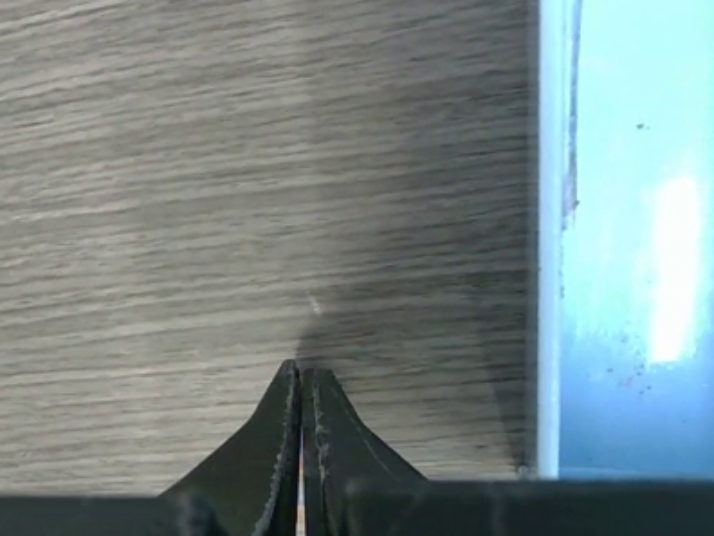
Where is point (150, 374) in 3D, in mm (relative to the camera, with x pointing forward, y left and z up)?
(158, 47, -24)

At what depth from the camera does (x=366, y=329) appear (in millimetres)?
149

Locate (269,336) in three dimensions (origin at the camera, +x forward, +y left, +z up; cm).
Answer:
(15.2, 1.9, -1.5)

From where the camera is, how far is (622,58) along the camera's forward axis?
13.3 cm

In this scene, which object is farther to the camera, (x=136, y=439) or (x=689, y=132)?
(x=136, y=439)

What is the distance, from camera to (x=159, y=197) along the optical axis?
0.15 metres

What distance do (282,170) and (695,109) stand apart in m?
0.08

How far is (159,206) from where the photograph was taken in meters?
0.15

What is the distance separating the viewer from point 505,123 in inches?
5.41

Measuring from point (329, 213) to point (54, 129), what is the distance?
2.46 inches

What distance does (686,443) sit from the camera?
14.4 centimetres

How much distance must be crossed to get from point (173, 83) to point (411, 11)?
0.05 metres

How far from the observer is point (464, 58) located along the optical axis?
13.6 centimetres

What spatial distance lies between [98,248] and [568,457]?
0.11 m

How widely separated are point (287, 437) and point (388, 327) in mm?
50

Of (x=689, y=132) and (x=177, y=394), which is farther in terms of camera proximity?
(x=177, y=394)

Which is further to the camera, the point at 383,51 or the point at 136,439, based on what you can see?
the point at 136,439

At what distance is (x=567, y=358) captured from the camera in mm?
144

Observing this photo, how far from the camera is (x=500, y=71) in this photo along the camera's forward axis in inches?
5.34

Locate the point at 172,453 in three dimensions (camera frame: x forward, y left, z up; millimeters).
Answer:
(161, 43, -43)

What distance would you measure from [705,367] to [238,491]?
10.2 centimetres
